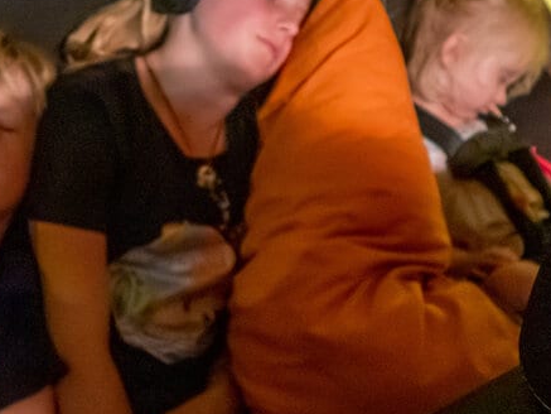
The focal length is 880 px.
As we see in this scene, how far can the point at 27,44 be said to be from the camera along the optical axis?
54.9 inches

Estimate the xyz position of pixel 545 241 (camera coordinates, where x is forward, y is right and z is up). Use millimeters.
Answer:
(1717, 500, -63)

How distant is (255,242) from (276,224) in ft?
0.15

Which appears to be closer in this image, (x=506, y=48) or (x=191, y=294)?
(x=191, y=294)

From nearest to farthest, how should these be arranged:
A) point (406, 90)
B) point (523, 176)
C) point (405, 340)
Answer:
point (405, 340), point (406, 90), point (523, 176)

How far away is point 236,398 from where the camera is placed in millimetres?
1345

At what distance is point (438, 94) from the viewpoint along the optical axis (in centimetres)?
175

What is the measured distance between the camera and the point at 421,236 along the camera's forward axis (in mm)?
1382

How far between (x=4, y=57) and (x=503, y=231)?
97 cm

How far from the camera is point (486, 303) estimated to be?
1.35 m

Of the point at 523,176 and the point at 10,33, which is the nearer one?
the point at 10,33

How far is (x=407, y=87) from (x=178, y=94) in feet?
1.37

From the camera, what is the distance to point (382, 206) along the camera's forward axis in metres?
1.34

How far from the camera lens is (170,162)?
4.31 feet

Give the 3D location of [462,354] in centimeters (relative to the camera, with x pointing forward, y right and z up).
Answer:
(122, 25, -20)

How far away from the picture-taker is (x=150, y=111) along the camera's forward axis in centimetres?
131

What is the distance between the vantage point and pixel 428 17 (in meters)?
1.79

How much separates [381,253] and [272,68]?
0.34m

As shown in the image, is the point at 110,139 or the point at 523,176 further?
the point at 523,176

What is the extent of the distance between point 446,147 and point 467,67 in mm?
158

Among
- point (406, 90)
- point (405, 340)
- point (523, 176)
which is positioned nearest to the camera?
point (405, 340)

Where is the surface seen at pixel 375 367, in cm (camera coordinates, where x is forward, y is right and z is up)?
(121, 13, -21)

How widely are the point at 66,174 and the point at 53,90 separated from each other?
0.16 meters
